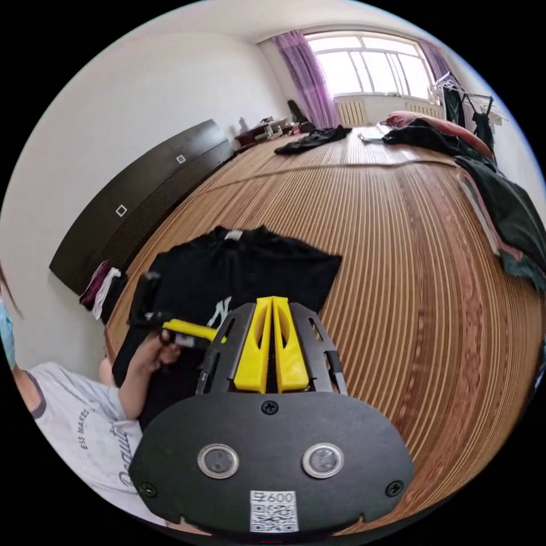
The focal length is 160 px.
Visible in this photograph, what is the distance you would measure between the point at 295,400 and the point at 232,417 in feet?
0.070

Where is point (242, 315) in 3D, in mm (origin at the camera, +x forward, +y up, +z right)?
(90, -21, -16)

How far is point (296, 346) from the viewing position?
7.2cm

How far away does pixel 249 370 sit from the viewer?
0.061 m

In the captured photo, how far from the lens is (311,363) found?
0.204ft

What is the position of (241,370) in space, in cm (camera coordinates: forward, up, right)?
(6.1, -3.9, -1.2)

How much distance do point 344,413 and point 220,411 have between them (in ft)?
0.133

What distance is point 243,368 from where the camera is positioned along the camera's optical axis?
6.2 centimetres

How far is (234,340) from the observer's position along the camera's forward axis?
7.4 centimetres

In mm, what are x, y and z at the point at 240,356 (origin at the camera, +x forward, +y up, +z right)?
(67, -35, -13)

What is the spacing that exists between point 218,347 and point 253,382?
25mm

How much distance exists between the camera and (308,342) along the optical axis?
0.073 metres

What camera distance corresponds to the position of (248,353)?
0.226 feet

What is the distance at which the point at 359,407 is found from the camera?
39 millimetres

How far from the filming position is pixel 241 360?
2.58 inches
